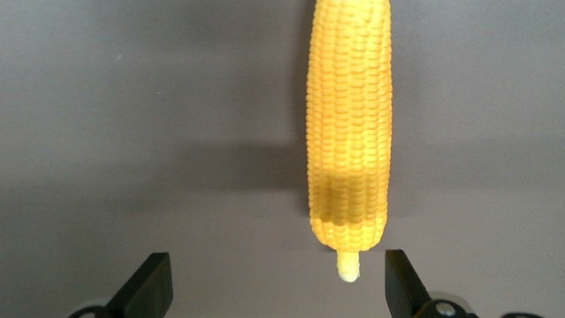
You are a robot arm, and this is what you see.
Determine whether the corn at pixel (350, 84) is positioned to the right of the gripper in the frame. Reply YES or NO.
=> YES
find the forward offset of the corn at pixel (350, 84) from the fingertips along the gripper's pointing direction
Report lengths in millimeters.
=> roughly 31 mm
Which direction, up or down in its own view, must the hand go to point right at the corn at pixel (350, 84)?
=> up
